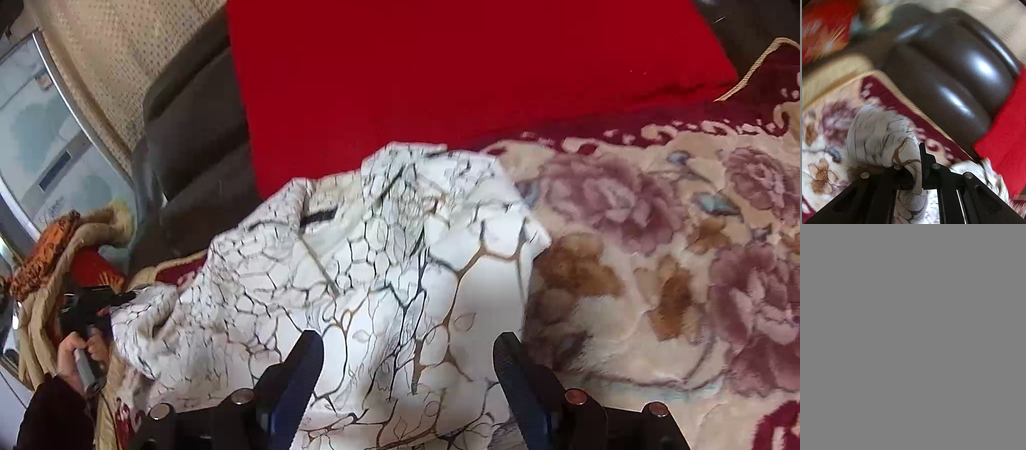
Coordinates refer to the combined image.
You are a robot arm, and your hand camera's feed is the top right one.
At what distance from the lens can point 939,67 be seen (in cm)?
29.5

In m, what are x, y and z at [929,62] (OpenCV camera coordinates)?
(0.046, -0.153, 0.296)

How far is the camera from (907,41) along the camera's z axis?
1.037 feet

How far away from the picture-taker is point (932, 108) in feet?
0.977

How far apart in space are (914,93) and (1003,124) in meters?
0.326

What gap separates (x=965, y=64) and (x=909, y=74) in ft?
0.601

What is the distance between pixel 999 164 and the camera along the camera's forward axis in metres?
0.266

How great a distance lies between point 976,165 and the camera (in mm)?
255

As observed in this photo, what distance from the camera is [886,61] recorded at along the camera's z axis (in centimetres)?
30.1

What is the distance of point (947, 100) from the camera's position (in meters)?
0.286

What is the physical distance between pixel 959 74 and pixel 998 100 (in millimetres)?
165

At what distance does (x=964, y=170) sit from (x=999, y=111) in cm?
23.7

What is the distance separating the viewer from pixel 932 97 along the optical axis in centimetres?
29.4

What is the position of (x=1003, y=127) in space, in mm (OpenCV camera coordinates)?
(309, 48, 268)

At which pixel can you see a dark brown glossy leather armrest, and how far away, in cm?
(958, 77), 29.2 cm

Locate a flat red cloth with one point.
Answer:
(1018, 134)
